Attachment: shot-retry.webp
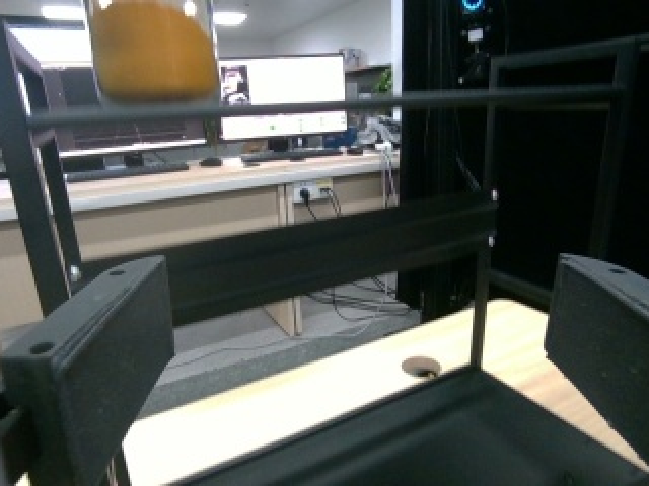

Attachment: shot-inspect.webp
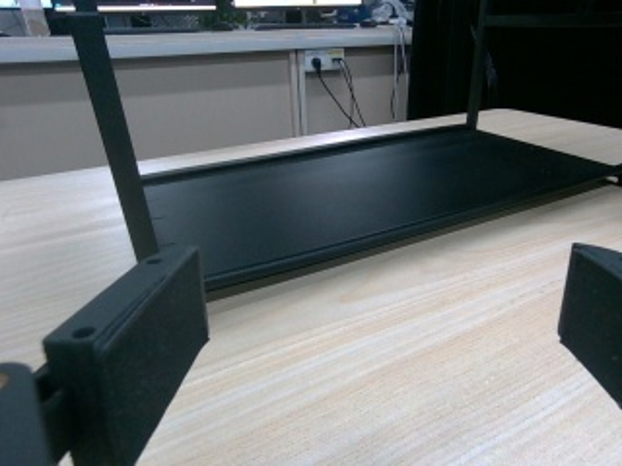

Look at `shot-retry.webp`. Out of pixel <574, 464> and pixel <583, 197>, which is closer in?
pixel <574, 464>
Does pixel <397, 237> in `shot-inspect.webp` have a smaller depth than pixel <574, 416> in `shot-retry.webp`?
yes
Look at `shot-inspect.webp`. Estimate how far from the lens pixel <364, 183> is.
0.453 meters
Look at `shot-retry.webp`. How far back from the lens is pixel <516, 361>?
0.521 meters
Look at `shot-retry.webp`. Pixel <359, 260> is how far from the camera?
0.351 meters
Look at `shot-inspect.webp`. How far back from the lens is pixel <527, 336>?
0.237 meters
